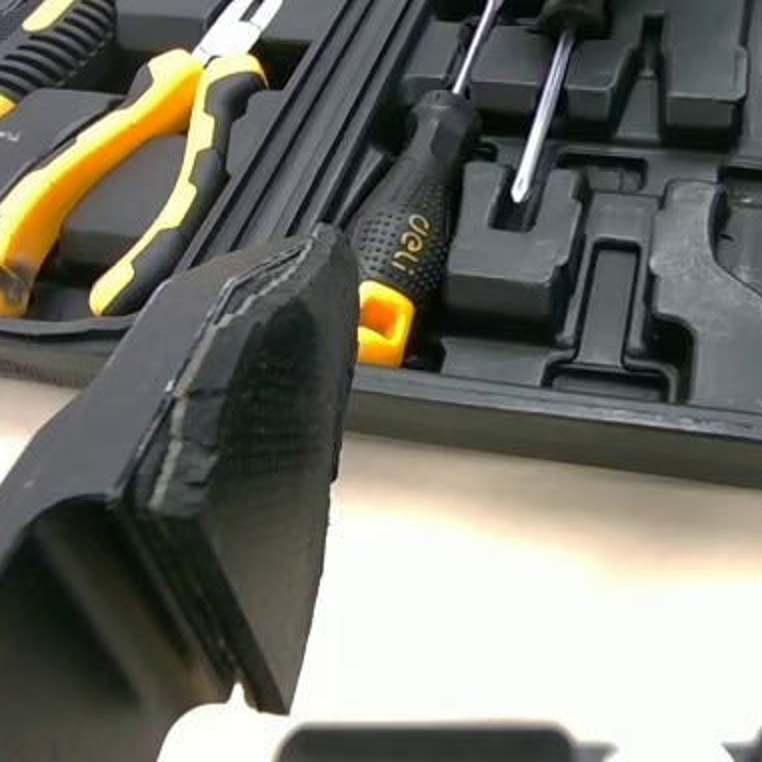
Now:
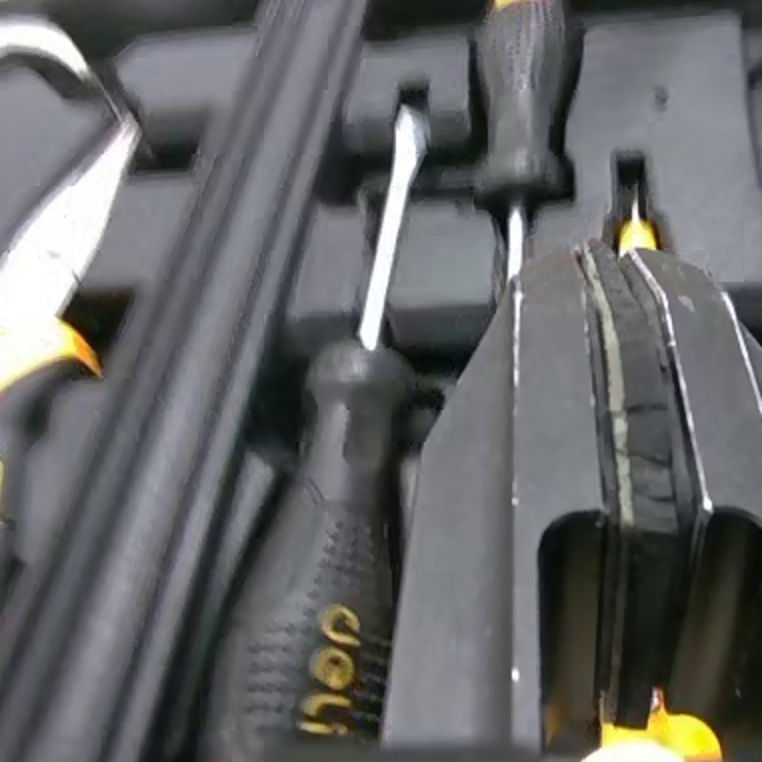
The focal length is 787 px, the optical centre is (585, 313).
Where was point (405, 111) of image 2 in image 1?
out of view
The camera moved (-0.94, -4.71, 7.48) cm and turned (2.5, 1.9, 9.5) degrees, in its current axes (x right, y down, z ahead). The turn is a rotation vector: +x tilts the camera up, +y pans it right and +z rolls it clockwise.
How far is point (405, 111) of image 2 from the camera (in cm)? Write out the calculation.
Match in image 1: out of view, so can't triangulate
Depth ≈ 18.1 cm
